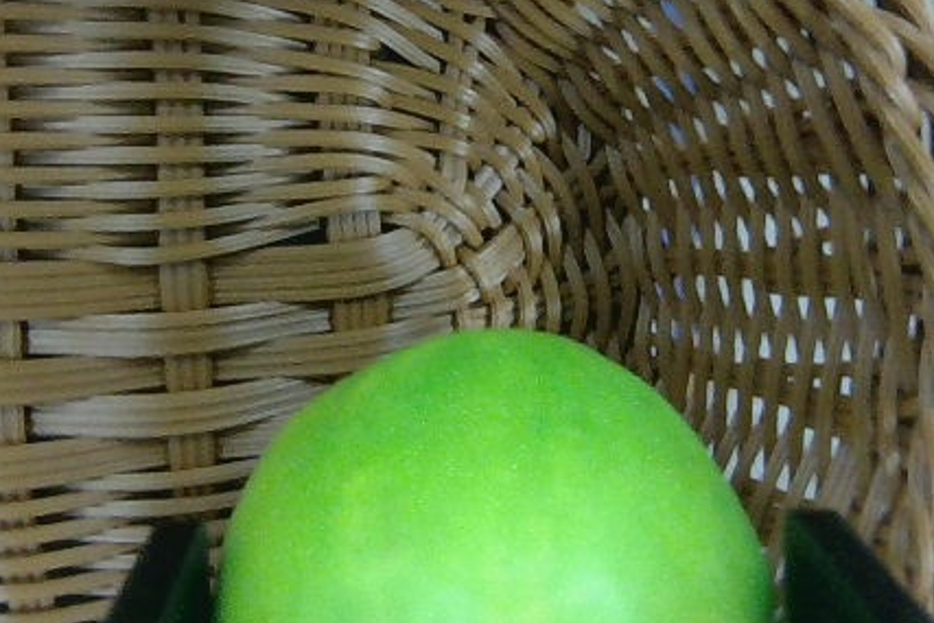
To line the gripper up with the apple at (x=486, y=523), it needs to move 0.1 inches to the left.
